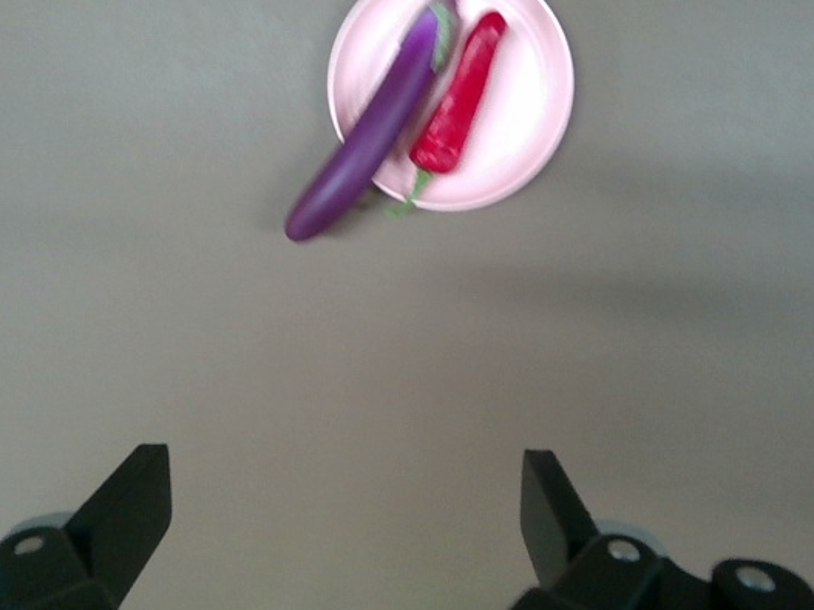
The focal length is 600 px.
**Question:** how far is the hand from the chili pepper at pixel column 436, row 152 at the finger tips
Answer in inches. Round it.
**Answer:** 14

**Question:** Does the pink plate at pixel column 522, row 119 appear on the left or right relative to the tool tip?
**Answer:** right

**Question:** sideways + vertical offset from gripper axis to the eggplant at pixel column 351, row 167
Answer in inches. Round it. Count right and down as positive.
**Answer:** [-1, -4]

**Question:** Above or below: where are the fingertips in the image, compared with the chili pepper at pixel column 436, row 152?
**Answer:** Below.

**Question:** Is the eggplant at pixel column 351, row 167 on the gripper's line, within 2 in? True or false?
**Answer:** False.

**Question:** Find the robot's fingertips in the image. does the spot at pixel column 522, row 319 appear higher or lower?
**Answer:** Higher.

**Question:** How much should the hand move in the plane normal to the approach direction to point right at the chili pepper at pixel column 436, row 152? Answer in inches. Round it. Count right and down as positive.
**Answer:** [2, -5]

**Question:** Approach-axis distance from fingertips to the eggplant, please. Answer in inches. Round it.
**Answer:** 13

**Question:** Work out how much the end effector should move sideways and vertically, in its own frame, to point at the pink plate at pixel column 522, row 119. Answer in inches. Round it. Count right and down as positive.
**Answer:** [5, -6]

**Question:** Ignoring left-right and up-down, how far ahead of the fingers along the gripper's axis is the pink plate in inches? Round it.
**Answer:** 14

